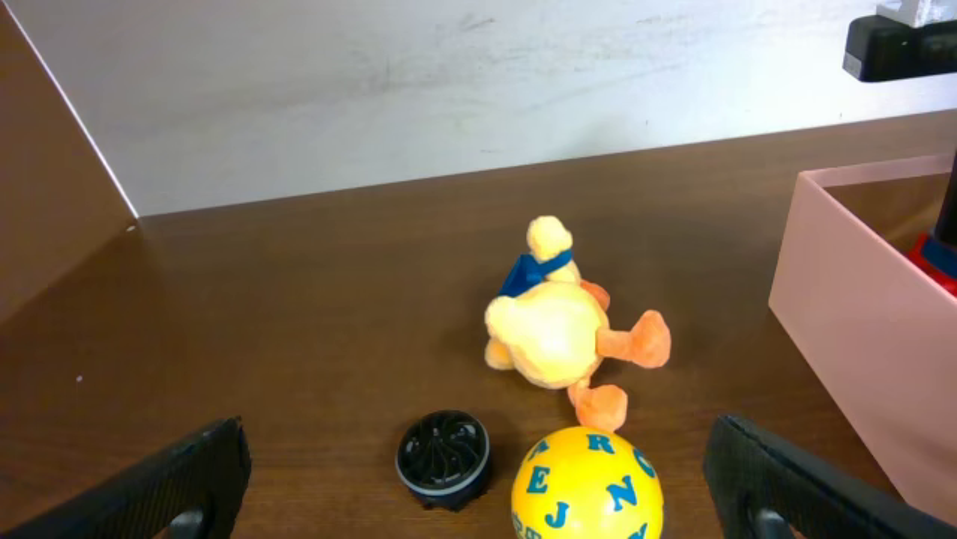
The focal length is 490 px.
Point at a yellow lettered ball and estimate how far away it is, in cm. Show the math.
Location: (586, 488)
Edges: (515, 482), (658, 482)
Span in pixels = 658 - 515 = 143 px
Actual span: about 6.4 cm
Distance = focal length * actual span / span in pixels = 490 * 6.4 / 143 = 21.9 cm
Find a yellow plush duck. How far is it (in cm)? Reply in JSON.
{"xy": [554, 339], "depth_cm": 28.5}
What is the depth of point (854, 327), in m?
0.250
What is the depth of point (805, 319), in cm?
30.1
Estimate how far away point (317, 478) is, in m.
0.287
